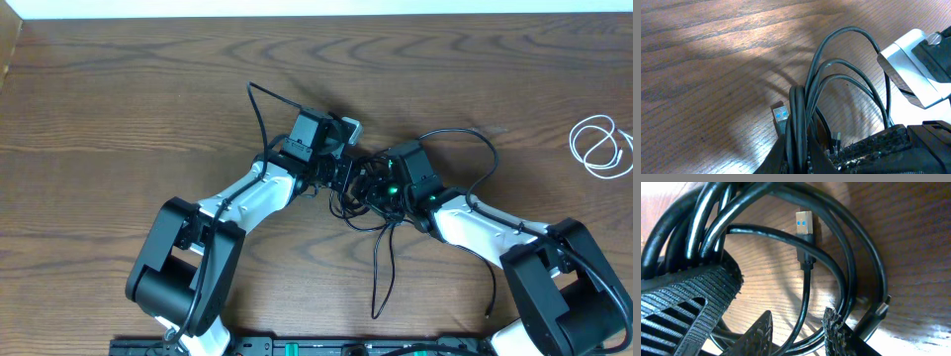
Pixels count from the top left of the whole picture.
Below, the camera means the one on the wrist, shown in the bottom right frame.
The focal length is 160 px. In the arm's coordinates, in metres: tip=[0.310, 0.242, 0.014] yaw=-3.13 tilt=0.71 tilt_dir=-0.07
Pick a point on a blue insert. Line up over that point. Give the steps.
Blue insert: at (803, 223)
Spot straight below the gripper: (807, 314)
Offset right in the picture ≈ -0.007 m
Offset up in the picture ≈ 0.058 m
Picture right, in the arm's axes = (cos(yaw), sin(yaw)) = (cos(-3.13), sin(-3.13)) = (-1.000, -0.012)
Picture up, in the arm's axes = (-sin(yaw), cos(yaw)) = (0.012, -1.000)
Move = offset right × picture right + offset up × picture up = -0.007 × (-1.000, -0.012) + 0.058 × (0.012, -1.000) = (0.008, -0.058) m
Goal = tip + move = (0.310, 0.242) + (0.008, -0.058) = (0.318, 0.184) m
Length of the move = √(0.008² + (-0.058)²) = 0.059 m
Already lined up (within 0.02 m)? 0.059 ≥ 0.02, so no
